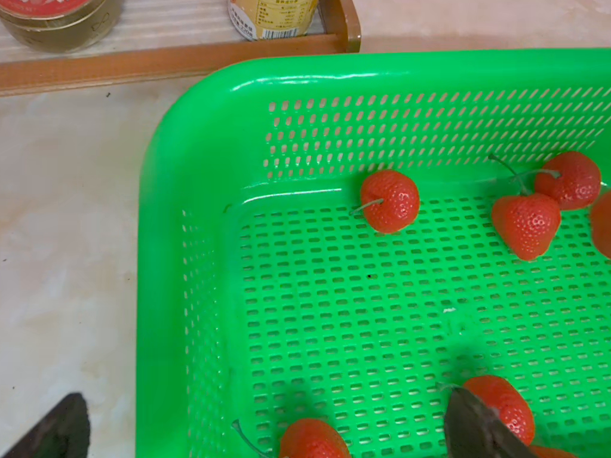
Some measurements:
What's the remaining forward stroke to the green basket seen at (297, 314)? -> Something like 0.129 m.
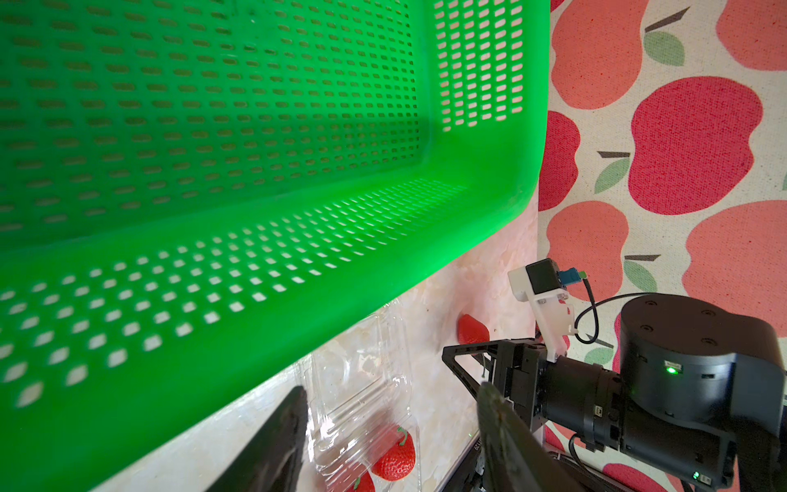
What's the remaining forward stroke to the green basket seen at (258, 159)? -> Something like 0.101 m.
